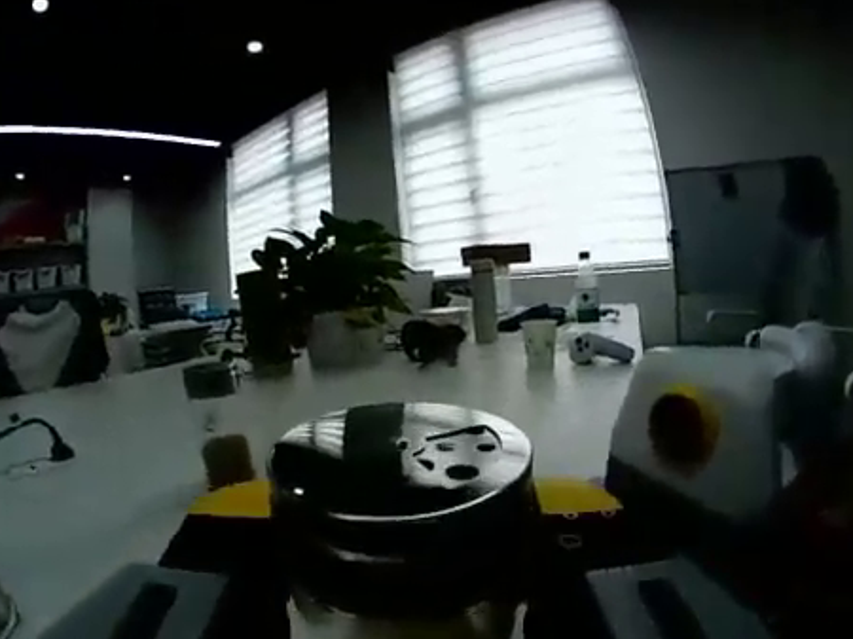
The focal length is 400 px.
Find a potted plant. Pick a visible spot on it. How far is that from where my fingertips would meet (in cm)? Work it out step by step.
Where the fingertips would meet: at (401, 458), depth: about 12.4 cm
Potted plant: at (334, 273), depth: about 90.0 cm
Ahead = object depth - fingertip depth = 90.0 - 12.4 = 77.6 cm
Right of the fingertips: about -16.8 cm
Down from the fingertips: about -12.1 cm
Distance = sqrt(ahead^2 + right^2 + down^2) = sqrt(77.6^2 + (-16.8)^2 + (-12.1)^2) = 80.3 cm
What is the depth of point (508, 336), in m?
1.110
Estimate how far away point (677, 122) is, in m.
1.558
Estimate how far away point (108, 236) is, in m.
3.789
